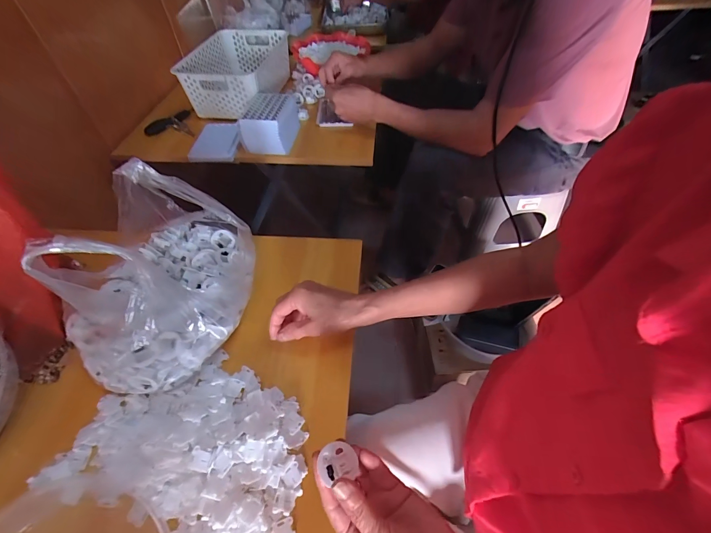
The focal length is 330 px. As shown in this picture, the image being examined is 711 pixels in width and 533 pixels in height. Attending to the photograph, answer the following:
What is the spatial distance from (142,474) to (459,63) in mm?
1147

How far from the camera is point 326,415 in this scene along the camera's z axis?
0.408 m

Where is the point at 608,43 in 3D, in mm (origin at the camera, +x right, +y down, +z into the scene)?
(469, -414, 612)

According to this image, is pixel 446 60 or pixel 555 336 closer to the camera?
pixel 555 336

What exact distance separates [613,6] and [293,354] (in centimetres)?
76.9

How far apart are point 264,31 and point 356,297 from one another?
934 mm

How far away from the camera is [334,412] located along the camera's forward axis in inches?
16.22

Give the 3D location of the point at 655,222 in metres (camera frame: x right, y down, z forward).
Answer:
(0.183, -0.027, 0.202)

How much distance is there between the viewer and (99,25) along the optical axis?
2.931 ft

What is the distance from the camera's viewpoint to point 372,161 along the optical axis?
717 mm

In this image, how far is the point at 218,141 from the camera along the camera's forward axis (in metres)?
0.737

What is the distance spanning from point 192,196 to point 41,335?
0.296 meters

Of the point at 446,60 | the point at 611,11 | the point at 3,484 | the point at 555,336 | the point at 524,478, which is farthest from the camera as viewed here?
the point at 446,60

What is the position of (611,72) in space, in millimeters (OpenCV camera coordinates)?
(526, -397, 678)

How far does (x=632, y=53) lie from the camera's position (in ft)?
2.164

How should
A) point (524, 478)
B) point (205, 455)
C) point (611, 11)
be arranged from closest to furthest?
point (524, 478) → point (205, 455) → point (611, 11)

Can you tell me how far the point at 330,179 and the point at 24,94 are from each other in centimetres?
78.2

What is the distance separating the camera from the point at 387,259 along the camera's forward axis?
0.931 m

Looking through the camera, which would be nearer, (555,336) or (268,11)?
(555,336)

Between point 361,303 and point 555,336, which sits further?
point 361,303

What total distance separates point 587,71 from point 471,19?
0.346 meters

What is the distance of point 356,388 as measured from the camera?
35.34 inches

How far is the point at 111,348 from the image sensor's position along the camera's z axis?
0.379m
